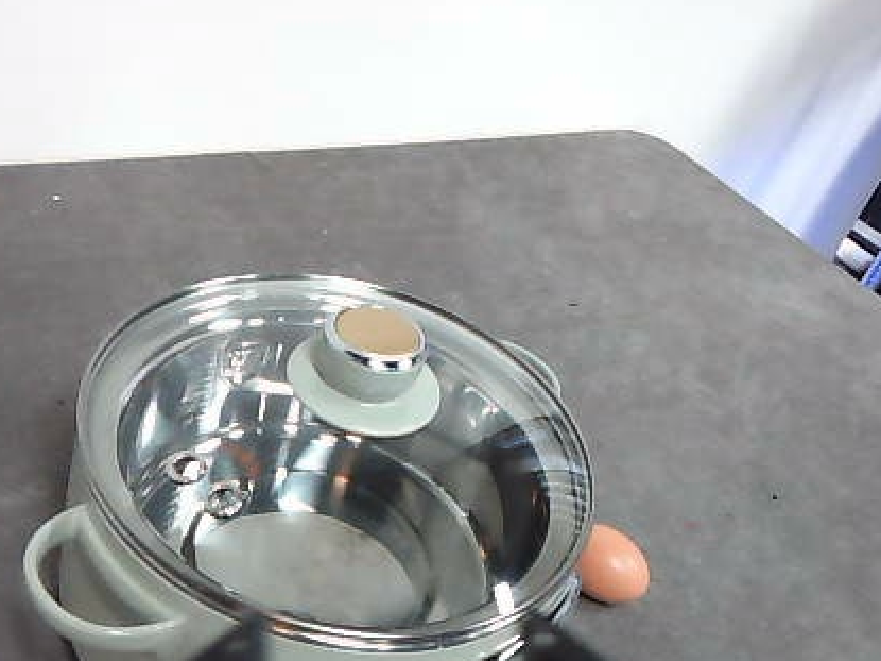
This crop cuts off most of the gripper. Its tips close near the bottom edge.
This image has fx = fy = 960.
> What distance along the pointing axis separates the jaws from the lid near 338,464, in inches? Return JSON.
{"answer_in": 15.5}
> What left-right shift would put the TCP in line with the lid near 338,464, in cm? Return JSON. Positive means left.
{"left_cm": 3.1}
